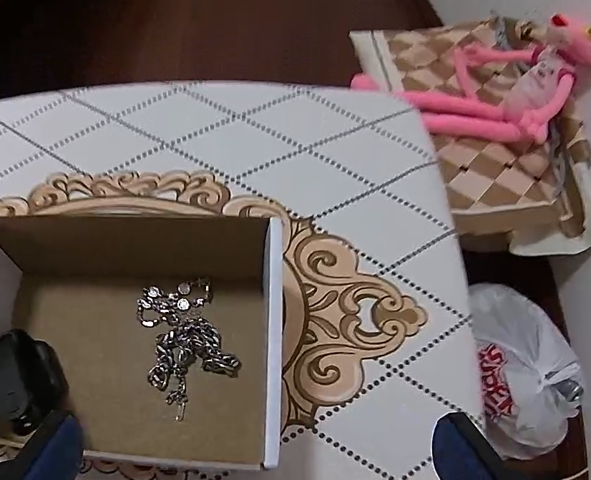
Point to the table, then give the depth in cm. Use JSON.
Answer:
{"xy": [132, 127], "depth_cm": 34.3}

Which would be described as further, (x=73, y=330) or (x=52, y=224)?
(x=73, y=330)

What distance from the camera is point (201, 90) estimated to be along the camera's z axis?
0.370 metres

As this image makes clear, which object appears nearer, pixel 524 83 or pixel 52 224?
pixel 52 224

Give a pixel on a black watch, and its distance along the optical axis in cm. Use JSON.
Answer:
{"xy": [19, 378], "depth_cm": 18.1}

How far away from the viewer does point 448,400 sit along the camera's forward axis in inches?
9.86

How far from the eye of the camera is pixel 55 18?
1205 millimetres

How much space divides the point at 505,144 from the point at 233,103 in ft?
1.780

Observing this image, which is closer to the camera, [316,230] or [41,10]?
[316,230]

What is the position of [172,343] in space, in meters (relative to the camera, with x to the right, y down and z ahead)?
(-0.073, 0.061, 0.251)

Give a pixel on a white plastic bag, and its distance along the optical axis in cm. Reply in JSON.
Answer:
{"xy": [524, 370], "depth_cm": 54.0}

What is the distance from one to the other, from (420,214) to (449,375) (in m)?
0.120

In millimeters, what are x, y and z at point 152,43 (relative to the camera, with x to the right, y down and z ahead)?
(-391, -572, 1131)

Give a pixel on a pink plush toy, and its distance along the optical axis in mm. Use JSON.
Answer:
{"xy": [517, 85], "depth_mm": 668}

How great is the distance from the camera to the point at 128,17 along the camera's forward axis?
3.964 ft

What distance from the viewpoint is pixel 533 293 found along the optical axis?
75.1 cm

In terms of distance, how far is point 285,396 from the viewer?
0.243 meters

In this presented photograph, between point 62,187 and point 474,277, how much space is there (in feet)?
2.251

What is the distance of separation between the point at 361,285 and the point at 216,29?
114.1cm

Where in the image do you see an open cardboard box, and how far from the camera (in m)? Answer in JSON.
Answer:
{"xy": [275, 335], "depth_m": 0.191}

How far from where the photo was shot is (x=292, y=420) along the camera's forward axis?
23.7 centimetres

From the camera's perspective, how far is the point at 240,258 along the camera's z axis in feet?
0.824
